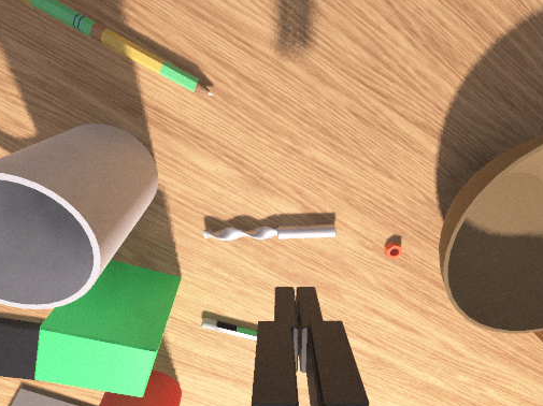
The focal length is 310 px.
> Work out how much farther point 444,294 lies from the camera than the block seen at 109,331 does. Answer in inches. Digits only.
3.7
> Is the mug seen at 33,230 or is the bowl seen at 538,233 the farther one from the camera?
bowl
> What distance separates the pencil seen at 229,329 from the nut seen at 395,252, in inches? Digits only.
6.6
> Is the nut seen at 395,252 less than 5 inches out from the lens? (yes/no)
No.
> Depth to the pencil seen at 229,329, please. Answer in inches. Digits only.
11.7
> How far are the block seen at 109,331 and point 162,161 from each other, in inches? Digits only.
4.7
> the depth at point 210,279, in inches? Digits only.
11.1
